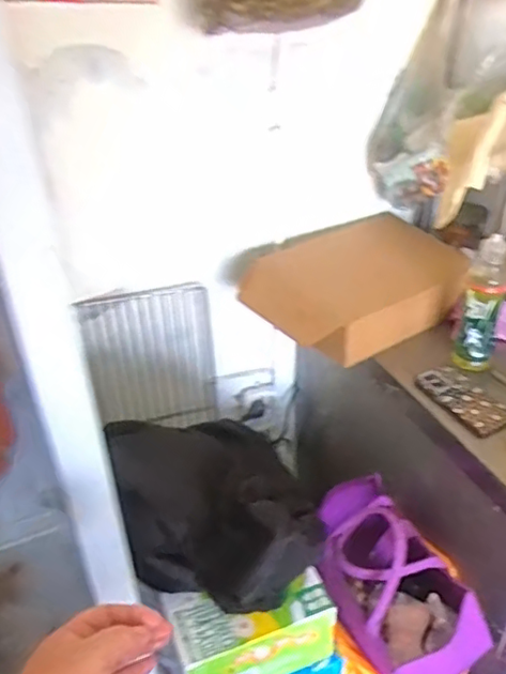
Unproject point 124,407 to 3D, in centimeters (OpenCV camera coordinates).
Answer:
(-25.5, 15.0, 140.2)

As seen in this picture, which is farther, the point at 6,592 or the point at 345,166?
the point at 345,166

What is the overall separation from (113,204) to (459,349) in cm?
62.3

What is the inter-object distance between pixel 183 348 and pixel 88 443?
0.679 metres

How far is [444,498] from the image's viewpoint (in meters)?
1.043

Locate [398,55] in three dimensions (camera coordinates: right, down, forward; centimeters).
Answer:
(28.6, -53.5, 128.3)

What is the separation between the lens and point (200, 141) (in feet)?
3.897

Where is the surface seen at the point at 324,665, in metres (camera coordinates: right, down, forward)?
(0.101, 0.466, 0.882)

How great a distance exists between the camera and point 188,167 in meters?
1.205

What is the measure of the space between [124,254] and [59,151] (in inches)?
8.87

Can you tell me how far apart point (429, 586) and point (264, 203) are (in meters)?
0.788

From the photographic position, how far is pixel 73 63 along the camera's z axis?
1.047 metres

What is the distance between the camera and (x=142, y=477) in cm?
89.7

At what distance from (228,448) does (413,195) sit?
0.648 meters

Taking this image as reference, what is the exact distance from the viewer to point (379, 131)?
1.270 metres

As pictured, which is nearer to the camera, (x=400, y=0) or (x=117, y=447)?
(x=117, y=447)

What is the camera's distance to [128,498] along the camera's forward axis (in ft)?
2.896

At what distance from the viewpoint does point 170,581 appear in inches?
34.16

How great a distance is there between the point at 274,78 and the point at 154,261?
0.386m

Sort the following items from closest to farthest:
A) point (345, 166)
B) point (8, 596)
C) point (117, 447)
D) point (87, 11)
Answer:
point (117, 447)
point (87, 11)
point (8, 596)
point (345, 166)

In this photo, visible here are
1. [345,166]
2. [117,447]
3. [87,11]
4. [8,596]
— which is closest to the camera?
[117,447]

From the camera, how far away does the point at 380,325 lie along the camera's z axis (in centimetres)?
112.8
